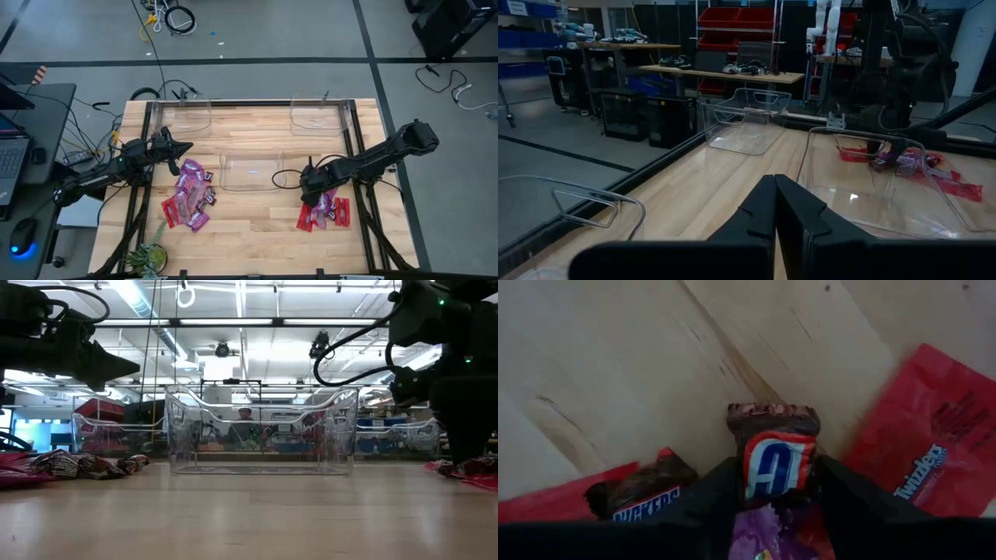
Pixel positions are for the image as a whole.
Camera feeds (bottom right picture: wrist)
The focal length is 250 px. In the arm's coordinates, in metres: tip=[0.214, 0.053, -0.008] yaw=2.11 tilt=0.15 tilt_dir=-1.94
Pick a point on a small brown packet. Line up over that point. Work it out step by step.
Small brown packet: at (775, 455)
Going straight down, the gripper lands at: (773, 465)
Offset right in the picture ≈ 0.000 m
Offset up in the picture ≈ 0.010 m
Picture right, in the arm's axes = (cos(yaw), sin(yaw)) = (cos(2.11), sin(2.11)) = (-0.513, 0.858)
Picture up, in the arm's axes = (-sin(yaw), cos(yaw)) = (-0.858, -0.513)
Move = offset right · picture right + offset up · picture up = 0.000 · (-0.513, 0.858) + 0.010 · (-0.858, -0.513) = (-0.009, -0.005) m
Goal = tip + move = (0.214, 0.053) + (-0.009, -0.005) = (0.205, 0.048) m
Distance to move = √((-0.009)² + (-0.005)²) = 0.010 m
Lined up to begin with (within 0.02 m)? 0.010 < 0.02, so yes
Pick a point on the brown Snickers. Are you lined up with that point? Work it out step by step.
Brown Snickers: at (639, 494)
Going straight down, the gripper lands at: (773, 465)
Offset right in the picture ≈ -0.056 m
Offset up in the picture ≈ -0.011 m
Picture right, in the arm's axes = (cos(yaw), sin(yaw)) = (cos(2.11), sin(2.11)) = (-0.513, 0.858)
Picture up, in the arm's axes = (-sin(yaw), cos(yaw)) = (-0.858, -0.513)
Move = offset right · picture right + offset up · picture up = -0.056 · (-0.513, 0.858) + (-0.011) · (-0.858, -0.513) = (0.038, -0.042) m
Goal = tip + move = (0.214, 0.053) + (0.038, -0.042) = (0.252, 0.011) m
Distance to move = √(0.038² + (-0.042)²) = 0.057 m
Lined up (within 0.02 m)? 0.057 ≥ 0.02, so no
